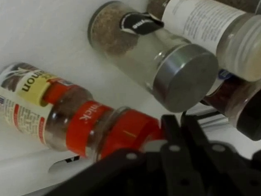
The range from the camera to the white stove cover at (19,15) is 19.9 cm.
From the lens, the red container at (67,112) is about 18.2 cm away.
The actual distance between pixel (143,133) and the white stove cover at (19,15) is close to 11.3 cm.
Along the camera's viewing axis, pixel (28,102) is 19.4 cm out.
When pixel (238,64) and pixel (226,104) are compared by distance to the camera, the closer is pixel (238,64).
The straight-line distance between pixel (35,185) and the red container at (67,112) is 15.3 cm.
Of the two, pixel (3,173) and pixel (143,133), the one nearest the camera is pixel (143,133).
